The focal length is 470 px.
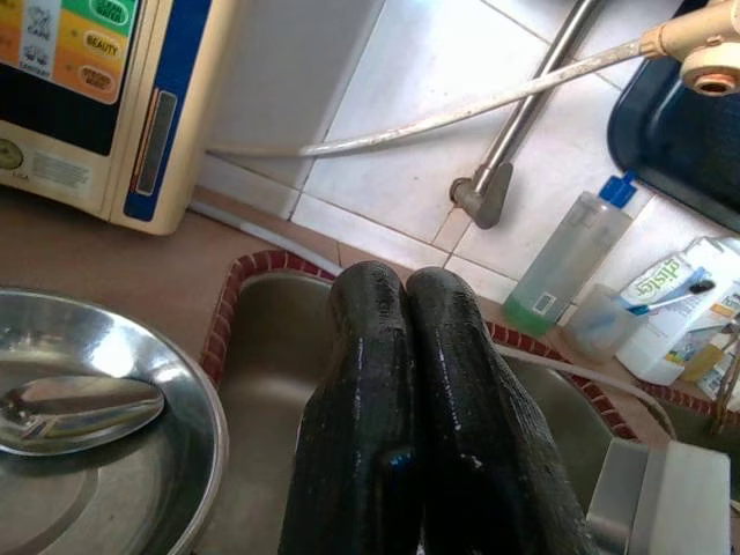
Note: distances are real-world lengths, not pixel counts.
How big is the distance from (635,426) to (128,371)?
504 millimetres

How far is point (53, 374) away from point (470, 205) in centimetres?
38.3

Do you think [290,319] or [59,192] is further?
[290,319]

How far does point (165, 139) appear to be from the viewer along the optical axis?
291 millimetres

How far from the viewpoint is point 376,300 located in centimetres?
8.6

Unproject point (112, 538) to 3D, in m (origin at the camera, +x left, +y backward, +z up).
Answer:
(0.102, -0.180, -0.103)

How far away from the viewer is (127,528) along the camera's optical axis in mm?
185

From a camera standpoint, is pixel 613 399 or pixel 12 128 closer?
pixel 12 128

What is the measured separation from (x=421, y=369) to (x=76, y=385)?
20.7cm

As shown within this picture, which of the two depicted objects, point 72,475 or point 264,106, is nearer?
point 72,475

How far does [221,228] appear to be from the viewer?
0.42m

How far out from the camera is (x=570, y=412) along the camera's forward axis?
52.6cm

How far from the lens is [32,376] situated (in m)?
0.21

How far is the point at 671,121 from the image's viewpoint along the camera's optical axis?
468mm

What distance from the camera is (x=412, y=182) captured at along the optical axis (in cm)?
51.0

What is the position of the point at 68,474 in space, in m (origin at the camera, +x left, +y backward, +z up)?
(0.127, -0.191, -0.083)

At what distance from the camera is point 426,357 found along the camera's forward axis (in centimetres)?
7.1

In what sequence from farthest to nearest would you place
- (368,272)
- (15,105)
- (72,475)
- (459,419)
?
(15,105), (72,475), (368,272), (459,419)

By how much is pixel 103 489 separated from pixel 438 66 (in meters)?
0.44

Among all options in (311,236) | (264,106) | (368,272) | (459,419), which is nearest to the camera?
(459,419)

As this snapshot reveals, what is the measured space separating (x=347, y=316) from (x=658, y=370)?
2.156 ft

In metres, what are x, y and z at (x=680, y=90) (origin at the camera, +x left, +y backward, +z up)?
(-0.300, -0.449, 0.181)

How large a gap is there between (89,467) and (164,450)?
0.03 meters
